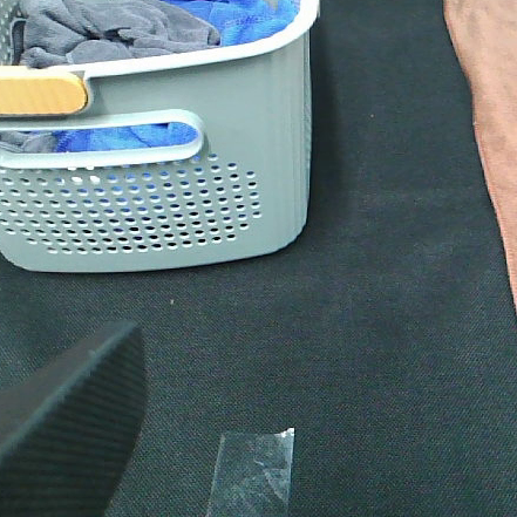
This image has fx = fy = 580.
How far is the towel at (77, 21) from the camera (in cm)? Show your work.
True size ≈ 14.5 cm
Endpoints: (13, 28), (182, 10)
Apparent size = √((182 - 13)² + (28 - 10)²) = 170 px
Depth = focal length × true size / apparent size = 580 × 14.5 / 170 = 49.5 cm
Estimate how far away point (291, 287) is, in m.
0.42
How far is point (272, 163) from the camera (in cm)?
36.3
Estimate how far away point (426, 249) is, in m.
0.45
